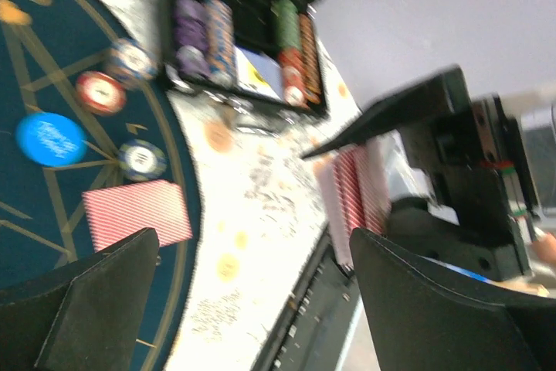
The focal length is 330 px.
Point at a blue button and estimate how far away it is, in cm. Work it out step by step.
Location: (50, 137)
Opposite edges: (51, 114), (51, 166)
Size in the image = 166 - 114 = 52 px
Physical size ≈ 4.9 cm
Depth = focal length * physical size / size in the image = 330 * 4.9 / 52 = 31.1 cm
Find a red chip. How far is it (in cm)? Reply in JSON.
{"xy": [100, 92], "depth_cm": 33.0}
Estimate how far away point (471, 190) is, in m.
0.189
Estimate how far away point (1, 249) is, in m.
0.265
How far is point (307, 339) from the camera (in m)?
0.492
